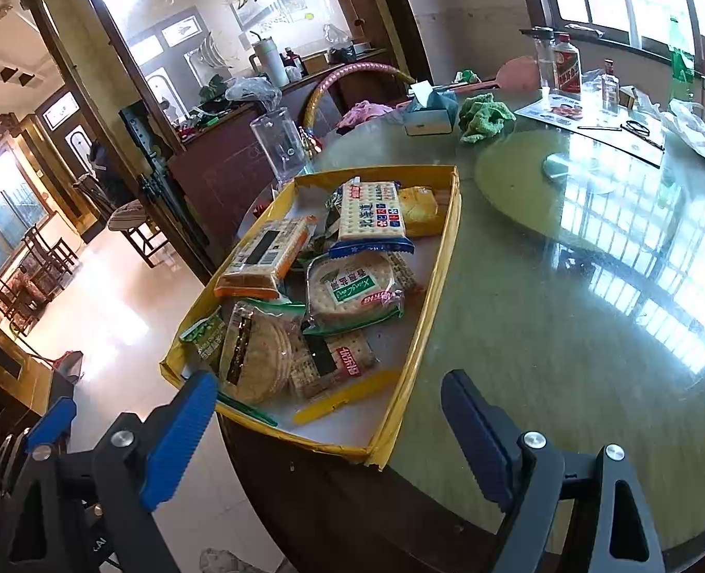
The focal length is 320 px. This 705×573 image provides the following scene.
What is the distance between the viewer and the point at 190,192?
114.7 cm

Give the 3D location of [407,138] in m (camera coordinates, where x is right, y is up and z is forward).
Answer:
(0.102, 0.263, 0.524)

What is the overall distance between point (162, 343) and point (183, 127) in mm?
1125

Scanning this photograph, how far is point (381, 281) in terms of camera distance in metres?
0.250

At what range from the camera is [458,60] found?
1.493m

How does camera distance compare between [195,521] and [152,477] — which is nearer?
[152,477]

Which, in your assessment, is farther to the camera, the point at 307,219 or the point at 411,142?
the point at 411,142

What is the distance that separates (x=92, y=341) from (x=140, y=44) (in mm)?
3595

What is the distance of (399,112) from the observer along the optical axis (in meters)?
0.637

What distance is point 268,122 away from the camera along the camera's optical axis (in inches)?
20.69

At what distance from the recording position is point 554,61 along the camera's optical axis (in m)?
0.545

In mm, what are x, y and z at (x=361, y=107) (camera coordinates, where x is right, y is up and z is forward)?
(29, 453, 721)

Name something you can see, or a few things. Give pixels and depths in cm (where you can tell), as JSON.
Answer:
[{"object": "round cracker pack", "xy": [255, 358], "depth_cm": 23.5}, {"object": "small green packet", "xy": [206, 334], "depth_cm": 26.9}, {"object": "shallow yellow tray", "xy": [437, 280], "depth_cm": 23.8}, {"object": "tissue box", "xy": [429, 114], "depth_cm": 47.8}, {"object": "glass-topped table", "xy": [590, 311]}]

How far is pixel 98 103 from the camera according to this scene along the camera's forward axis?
0.811 metres

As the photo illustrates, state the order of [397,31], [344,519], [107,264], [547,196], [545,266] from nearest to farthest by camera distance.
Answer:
[344,519]
[545,266]
[547,196]
[397,31]
[107,264]

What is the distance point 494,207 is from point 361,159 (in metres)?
0.254

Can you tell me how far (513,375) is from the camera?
0.235 m

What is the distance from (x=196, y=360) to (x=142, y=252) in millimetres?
2363
